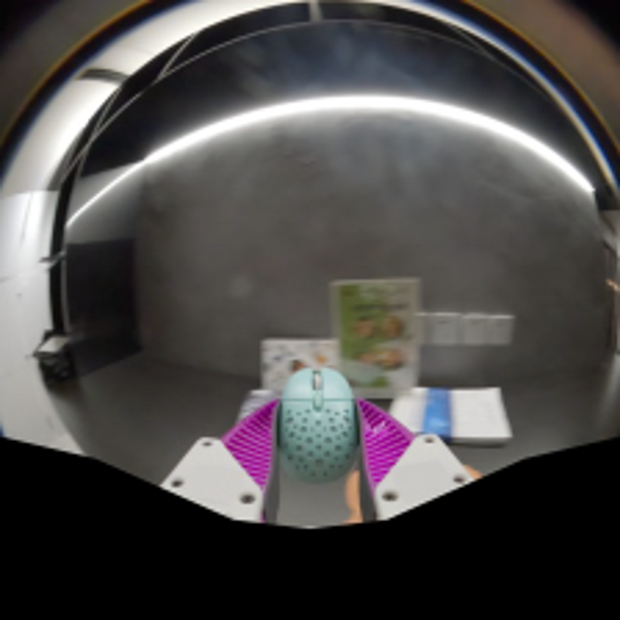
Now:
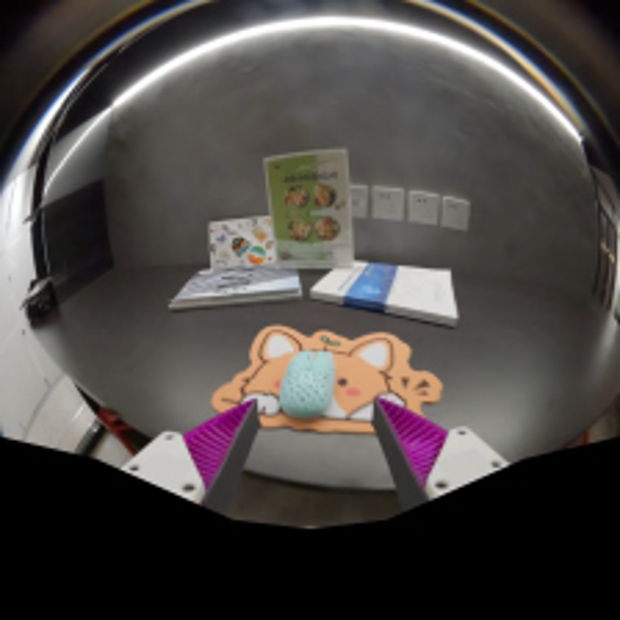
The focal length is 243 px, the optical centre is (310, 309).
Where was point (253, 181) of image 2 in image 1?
[313, 300]
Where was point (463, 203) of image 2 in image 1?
[508, 318]
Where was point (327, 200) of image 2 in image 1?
[395, 332]
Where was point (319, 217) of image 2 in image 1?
[386, 348]
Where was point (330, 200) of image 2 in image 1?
[398, 332]
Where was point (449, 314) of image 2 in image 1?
[503, 434]
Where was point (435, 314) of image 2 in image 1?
[493, 438]
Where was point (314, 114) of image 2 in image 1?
[378, 231]
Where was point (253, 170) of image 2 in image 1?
[314, 288]
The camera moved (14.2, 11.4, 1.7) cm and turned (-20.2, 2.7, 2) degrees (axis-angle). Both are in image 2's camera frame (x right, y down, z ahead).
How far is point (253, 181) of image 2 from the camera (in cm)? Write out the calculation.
Match in image 1: (313, 300)
Lens distortion: too large to triangulate
Depth: about 63.5 cm
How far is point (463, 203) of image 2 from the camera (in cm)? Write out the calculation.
Match in image 1: (508, 318)
Lens distortion: too large to triangulate
Depth: about 54.1 cm
